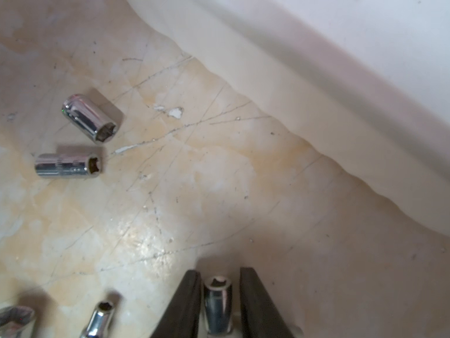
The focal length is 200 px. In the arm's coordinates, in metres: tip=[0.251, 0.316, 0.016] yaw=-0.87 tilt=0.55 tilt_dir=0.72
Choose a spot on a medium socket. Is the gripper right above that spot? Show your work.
Medium socket: at (80, 110)
Spot straight below the gripper: (218, 284)
Error right in the picture ≈ -0.066 m
Error up in the picture ≈ 0.078 m
Picture right, in the arm's axes = (cos(yaw), sin(yaw)) = (cos(-0.87), sin(-0.87)) = (0.645, -0.764)
Picture up, in the arm's axes = (-sin(yaw), cos(yaw)) = (0.764, 0.645)
Move = error right * picture right + error up * picture up = -0.066 * (0.645, -0.764) + 0.078 * (0.764, 0.645) = (0.017, 0.101) m
Target = tip + move = (0.251, 0.316) + (0.017, 0.101) = (0.268, 0.417) m
Length of the move = sqrt(0.017^2 + 0.101^2) = 0.102 m
Lined up (within 0.02 m)? 0.102 >= 0.02, so no
